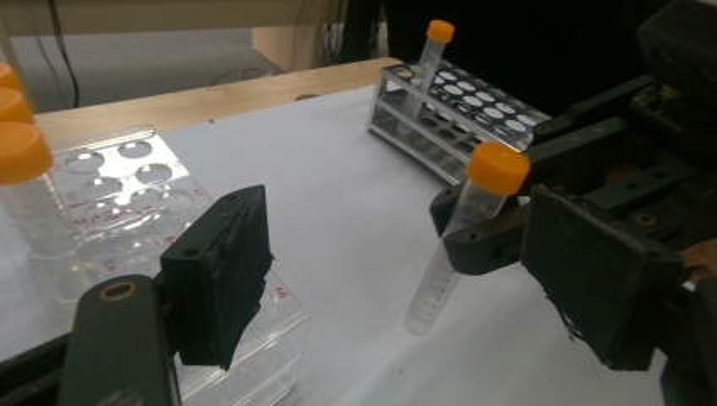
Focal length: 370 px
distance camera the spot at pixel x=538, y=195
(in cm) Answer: ~8.6 cm
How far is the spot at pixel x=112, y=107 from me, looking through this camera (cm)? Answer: ~37.7 cm
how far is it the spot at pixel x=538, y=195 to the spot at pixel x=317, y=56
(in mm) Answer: ~1899 mm
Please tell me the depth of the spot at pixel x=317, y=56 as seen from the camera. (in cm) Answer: ~182.6 cm
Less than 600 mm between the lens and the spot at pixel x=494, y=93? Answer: yep
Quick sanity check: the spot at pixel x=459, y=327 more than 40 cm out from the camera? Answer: nope
